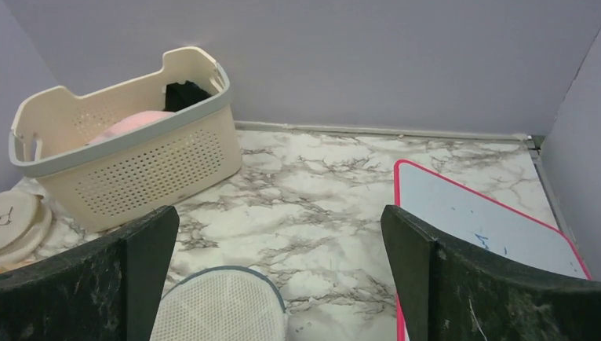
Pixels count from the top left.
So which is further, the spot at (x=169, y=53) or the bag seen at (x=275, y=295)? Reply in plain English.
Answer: Farther: the spot at (x=169, y=53)
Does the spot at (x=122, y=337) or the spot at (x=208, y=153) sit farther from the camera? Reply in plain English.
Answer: My answer is the spot at (x=208, y=153).
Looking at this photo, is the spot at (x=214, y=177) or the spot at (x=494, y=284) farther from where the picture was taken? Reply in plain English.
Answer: The spot at (x=214, y=177) is further away.
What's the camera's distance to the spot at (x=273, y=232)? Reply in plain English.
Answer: I'd say 60.3 cm.
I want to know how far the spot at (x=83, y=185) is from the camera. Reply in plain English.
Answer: That's 55.0 cm.
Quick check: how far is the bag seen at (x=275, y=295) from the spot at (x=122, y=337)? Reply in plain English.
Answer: Roughly 29.7 cm.
